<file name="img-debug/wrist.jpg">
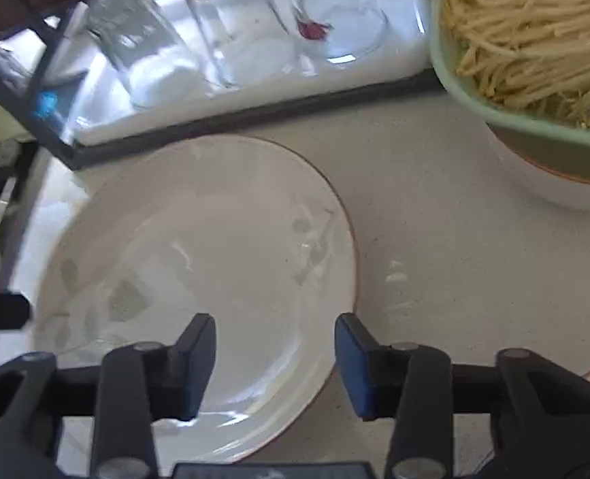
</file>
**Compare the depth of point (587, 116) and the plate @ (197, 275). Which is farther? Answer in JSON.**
{"answer": "plate @ (197, 275)"}

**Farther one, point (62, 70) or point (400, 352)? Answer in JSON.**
{"answer": "point (62, 70)"}

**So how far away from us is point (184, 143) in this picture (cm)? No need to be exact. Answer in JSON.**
{"answer_cm": 28}

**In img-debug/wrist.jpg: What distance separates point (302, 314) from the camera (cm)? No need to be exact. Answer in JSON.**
{"answer_cm": 24}

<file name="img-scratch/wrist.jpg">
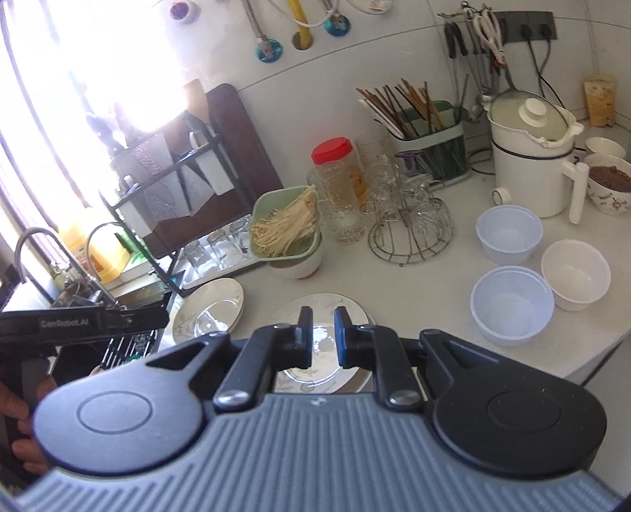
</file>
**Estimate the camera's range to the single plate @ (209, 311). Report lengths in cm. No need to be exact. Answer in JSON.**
{"answer_cm": 58}

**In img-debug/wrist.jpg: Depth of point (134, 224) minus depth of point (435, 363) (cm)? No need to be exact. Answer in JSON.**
{"answer_cm": 20}

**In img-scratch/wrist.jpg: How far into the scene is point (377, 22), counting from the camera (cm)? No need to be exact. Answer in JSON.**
{"answer_cm": 49}

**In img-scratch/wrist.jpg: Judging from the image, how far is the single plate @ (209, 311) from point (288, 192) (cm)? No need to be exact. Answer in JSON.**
{"answer_cm": 30}

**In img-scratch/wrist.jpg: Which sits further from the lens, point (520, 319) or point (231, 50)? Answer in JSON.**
{"answer": "point (231, 50)"}

